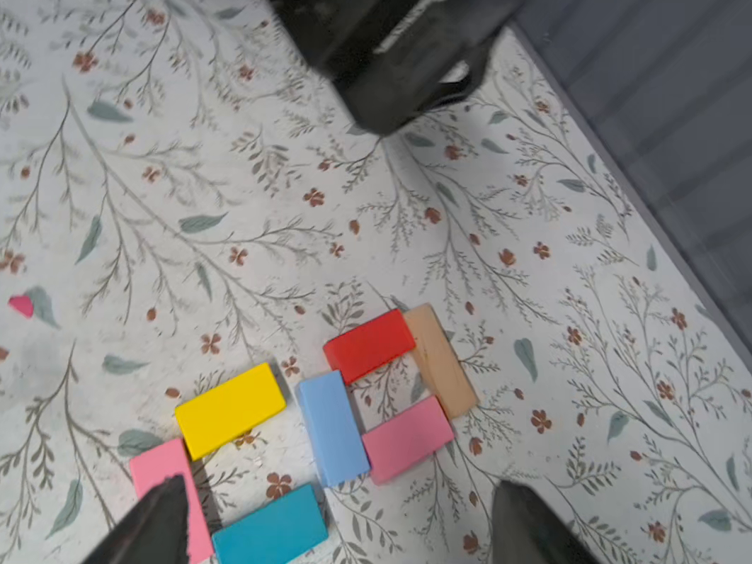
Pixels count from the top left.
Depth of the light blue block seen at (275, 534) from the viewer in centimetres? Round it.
27 cm

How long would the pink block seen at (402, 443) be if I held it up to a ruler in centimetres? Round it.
6 cm

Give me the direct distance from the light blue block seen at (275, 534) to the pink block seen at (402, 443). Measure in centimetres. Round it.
9 cm

